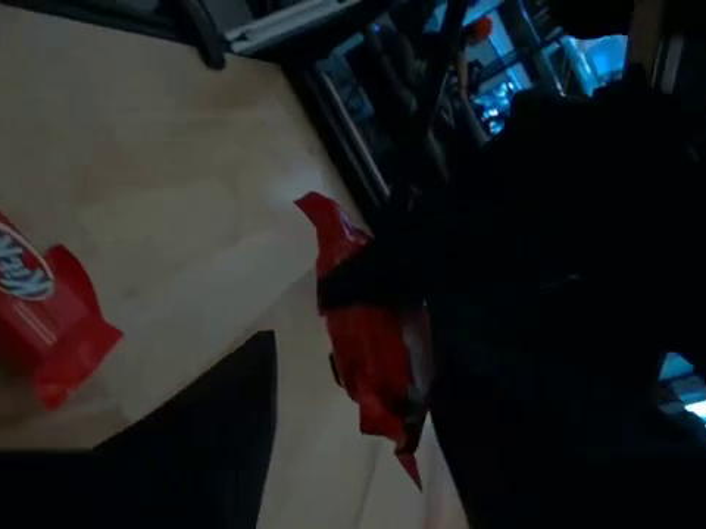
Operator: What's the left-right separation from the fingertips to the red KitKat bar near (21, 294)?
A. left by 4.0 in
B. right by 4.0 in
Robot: A.
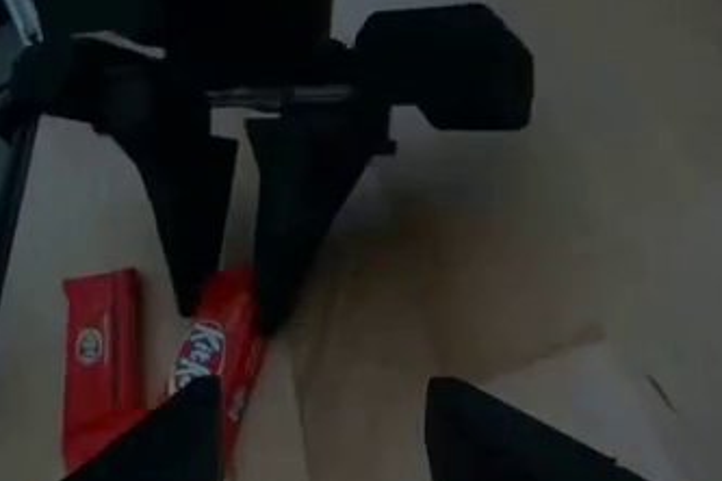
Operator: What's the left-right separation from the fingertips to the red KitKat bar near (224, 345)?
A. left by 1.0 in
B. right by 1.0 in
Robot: A.
